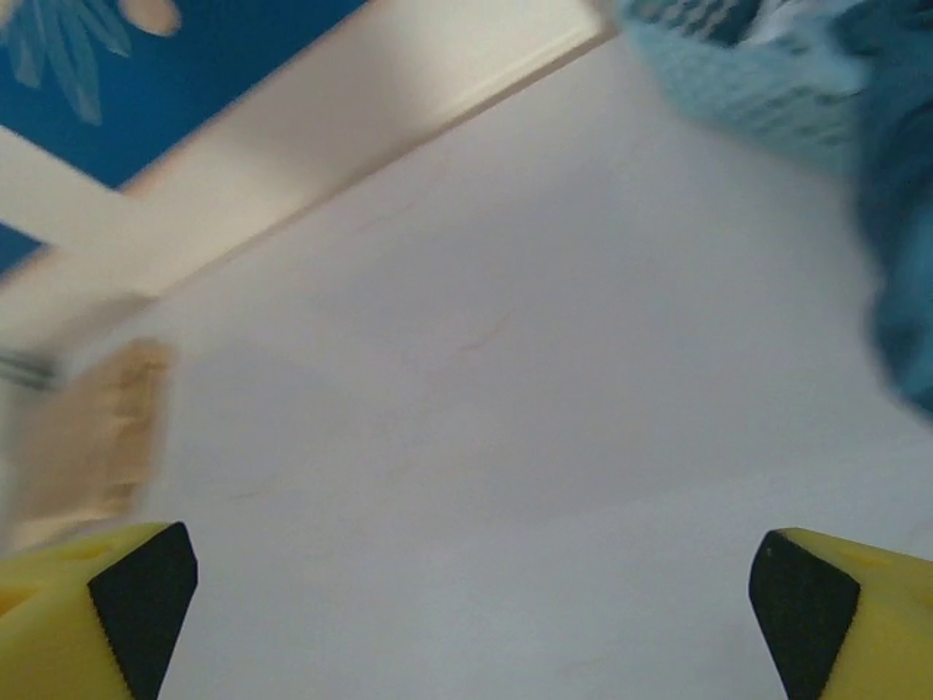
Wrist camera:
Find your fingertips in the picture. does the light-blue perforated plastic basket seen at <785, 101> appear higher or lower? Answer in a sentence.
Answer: In the picture, the light-blue perforated plastic basket seen at <785, 101> appears higher than the fingertips.
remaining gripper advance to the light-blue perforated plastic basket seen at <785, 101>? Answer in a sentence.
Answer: Looking down the gripper's axis, the fingertips are behind the light-blue perforated plastic basket by 26 centimeters.
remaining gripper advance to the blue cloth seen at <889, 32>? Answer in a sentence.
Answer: Looking down the gripper's axis, the fingertips are behind the blue cloth seen at <889, 32> by 21 centimeters.
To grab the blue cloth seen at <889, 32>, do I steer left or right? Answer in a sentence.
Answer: To grasp the blue cloth seen at <889, 32>, the jaws have to slide right.
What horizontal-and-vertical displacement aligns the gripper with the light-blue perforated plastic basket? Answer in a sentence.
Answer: Depth aside, aligning with the light-blue perforated plastic basket needs a move of 16 centimeters to the right and 6 centimeters up.
